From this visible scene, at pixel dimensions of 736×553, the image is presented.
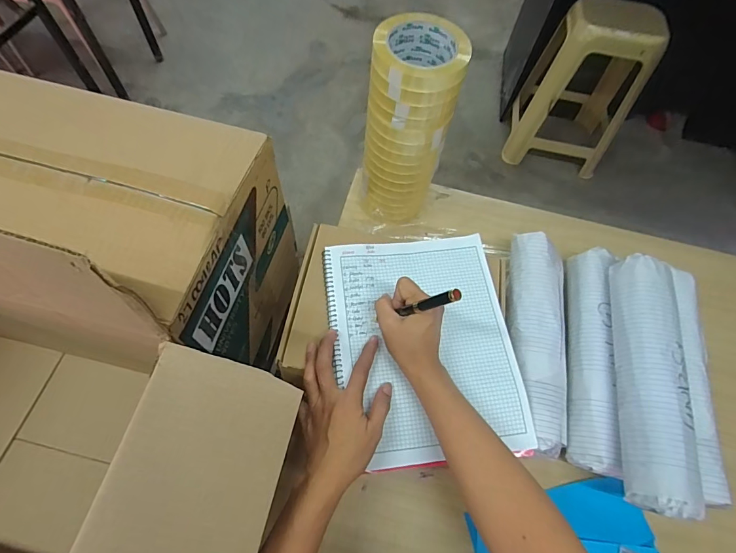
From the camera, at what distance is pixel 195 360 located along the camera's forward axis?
370 mm

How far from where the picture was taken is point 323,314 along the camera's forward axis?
0.518 m

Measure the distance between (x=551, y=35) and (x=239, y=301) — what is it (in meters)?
2.029

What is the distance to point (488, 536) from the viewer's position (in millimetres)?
351

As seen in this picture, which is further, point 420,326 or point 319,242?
point 319,242

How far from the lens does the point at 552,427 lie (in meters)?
0.479

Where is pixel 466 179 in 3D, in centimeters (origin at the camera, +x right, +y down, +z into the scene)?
(50.1, -49.1, 200.2)

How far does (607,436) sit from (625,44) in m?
1.785

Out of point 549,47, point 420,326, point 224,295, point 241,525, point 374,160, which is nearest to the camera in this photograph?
point 241,525

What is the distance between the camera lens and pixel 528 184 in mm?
2159

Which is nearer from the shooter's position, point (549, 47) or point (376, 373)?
point (376, 373)

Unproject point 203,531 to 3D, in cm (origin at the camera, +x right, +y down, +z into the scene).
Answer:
(-13.8, 21.3, 32.9)

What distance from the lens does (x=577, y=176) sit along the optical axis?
6.881ft

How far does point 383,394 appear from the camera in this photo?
456mm

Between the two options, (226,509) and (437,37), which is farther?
(437,37)

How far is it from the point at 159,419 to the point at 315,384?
167 millimetres

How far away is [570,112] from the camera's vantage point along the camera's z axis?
2.409 m

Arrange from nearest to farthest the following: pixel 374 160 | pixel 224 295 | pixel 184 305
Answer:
pixel 184 305, pixel 224 295, pixel 374 160

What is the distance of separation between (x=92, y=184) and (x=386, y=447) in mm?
440

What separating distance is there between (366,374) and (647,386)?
32.9 centimetres

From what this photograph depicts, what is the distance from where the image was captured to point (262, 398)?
38.0cm

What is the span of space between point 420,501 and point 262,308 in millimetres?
371

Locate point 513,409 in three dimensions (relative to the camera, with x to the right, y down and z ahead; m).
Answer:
(0.175, 0.160, 0.473)
